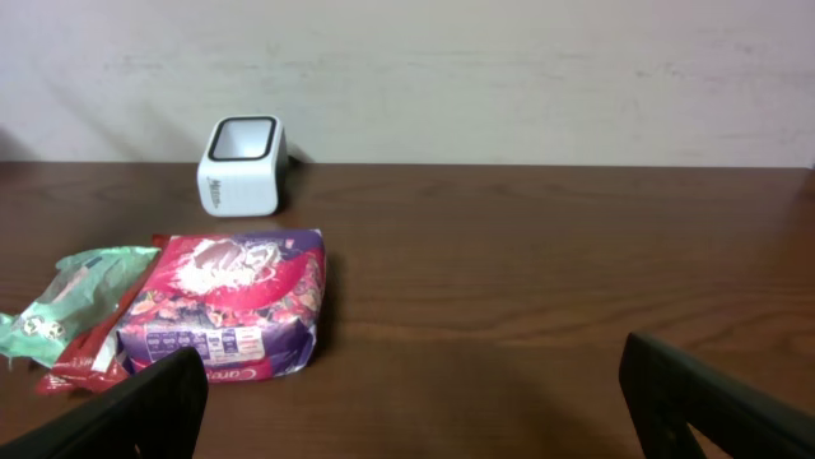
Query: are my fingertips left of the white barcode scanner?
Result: No
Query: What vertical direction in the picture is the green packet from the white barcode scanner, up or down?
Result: down
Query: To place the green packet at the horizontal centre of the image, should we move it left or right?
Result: right
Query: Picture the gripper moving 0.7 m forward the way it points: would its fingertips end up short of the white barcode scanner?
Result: No
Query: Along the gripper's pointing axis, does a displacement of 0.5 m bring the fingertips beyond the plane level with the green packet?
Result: Yes
